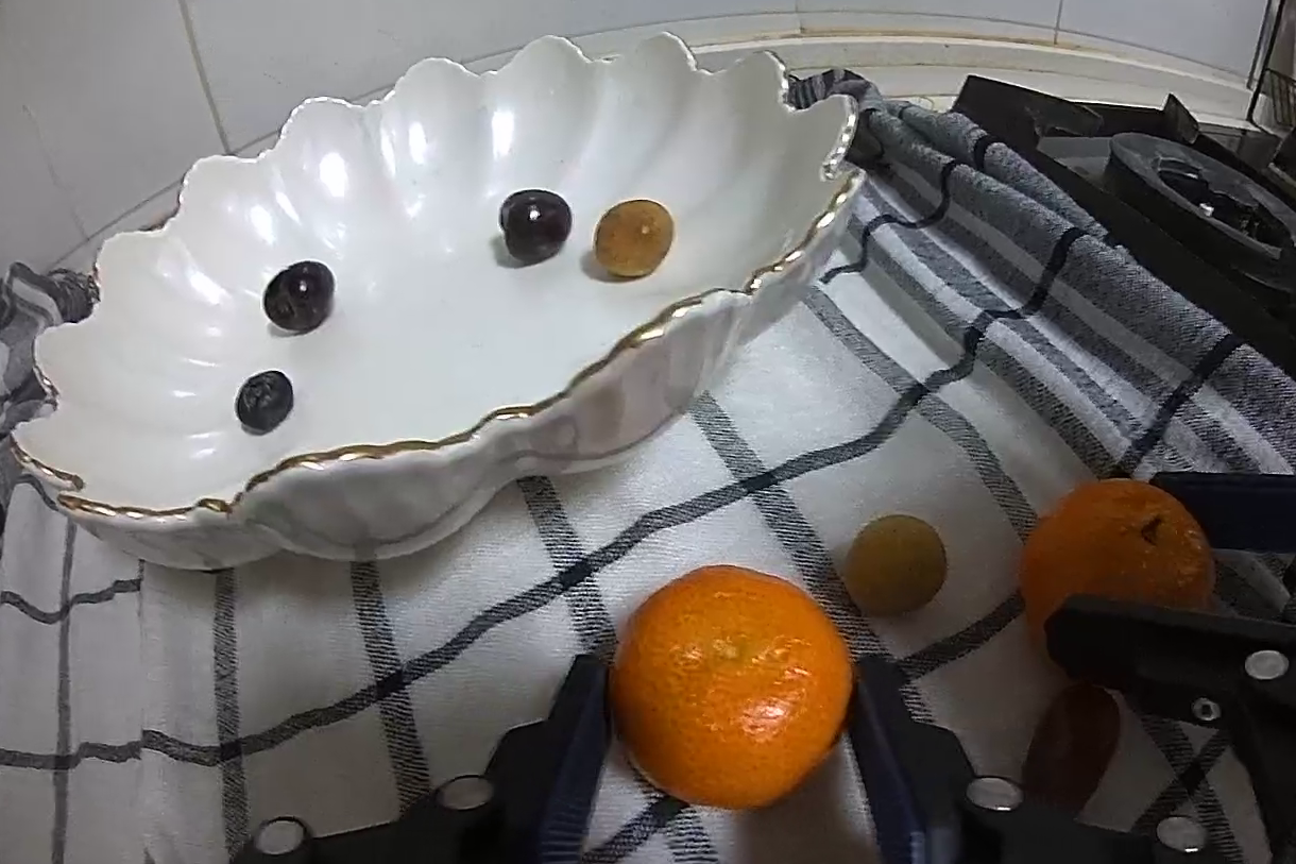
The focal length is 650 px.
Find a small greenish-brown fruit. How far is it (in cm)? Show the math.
Pixel: (896, 564)
Opposite edges: (845, 590), (943, 541)
Apparent span = sqrt((943 - 845)^2 + (590 - 541)^2) = 110 px
Physical span ≈ 2.5 cm
Depth = focal length * physical span / apparent span = 650 * 2.5 / 110 = 14.8 cm
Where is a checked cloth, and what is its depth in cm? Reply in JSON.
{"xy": [757, 463], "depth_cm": 17.4}
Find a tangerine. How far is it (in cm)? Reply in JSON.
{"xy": [733, 683], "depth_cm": 10.2}
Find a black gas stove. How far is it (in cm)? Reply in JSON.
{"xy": [1225, 208], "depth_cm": 20.2}
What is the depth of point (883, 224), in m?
0.223
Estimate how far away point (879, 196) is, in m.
0.253
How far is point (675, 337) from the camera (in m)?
0.102
